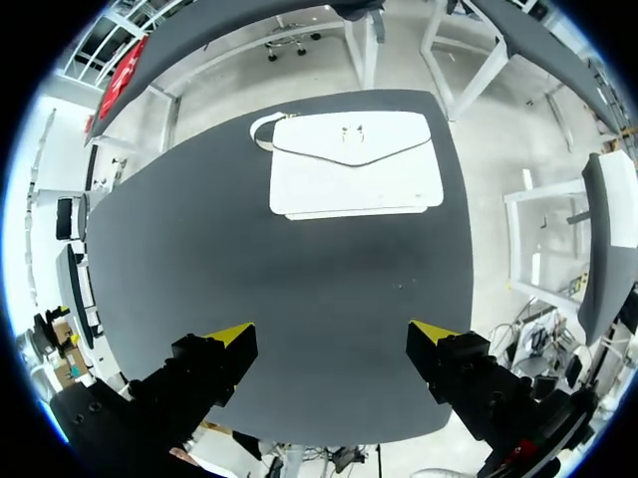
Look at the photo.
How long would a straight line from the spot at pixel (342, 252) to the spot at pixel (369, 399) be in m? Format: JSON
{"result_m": 0.269}

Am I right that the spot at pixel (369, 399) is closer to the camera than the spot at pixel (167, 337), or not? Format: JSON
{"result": true}

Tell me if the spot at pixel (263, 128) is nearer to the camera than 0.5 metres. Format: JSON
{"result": true}

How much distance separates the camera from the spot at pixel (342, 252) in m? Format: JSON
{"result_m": 0.289}

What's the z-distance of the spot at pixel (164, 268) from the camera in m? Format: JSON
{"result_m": 0.331}

